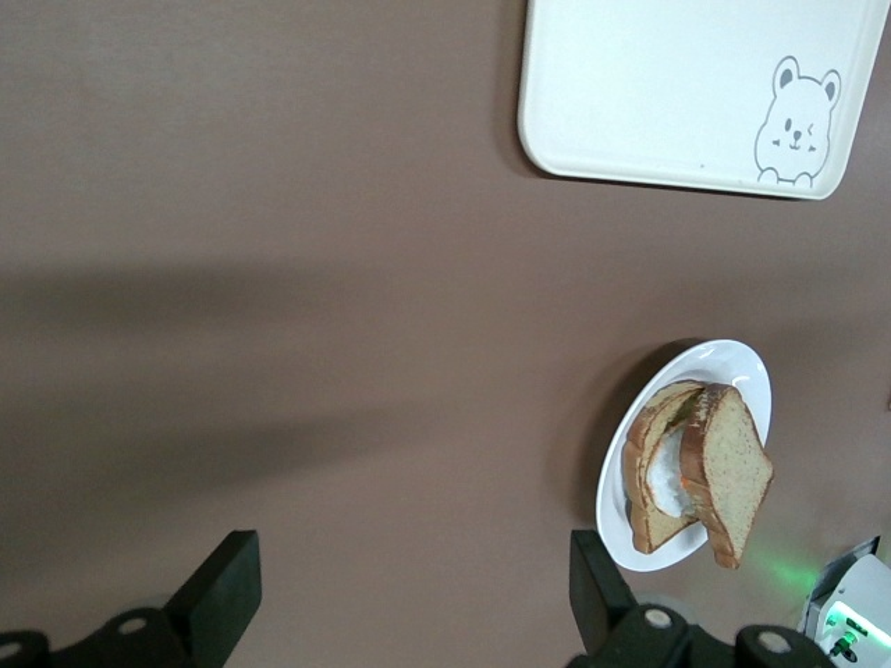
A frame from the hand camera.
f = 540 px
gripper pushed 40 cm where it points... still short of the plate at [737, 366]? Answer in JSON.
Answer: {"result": false}
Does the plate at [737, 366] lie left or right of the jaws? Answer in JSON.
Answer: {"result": "right"}
